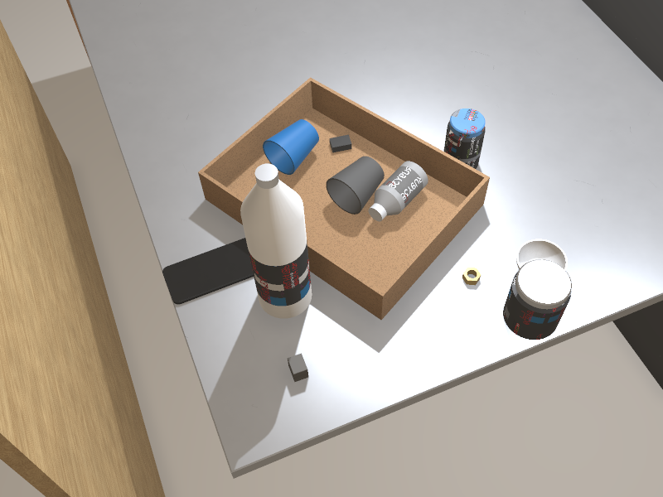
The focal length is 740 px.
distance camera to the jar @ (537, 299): 1.1 metres
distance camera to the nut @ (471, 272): 1.2 metres
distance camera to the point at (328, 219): 1.3 metres
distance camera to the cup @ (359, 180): 1.3 metres
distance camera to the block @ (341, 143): 1.4 metres
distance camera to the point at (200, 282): 1.2 metres
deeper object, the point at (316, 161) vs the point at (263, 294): the point at (316, 161)
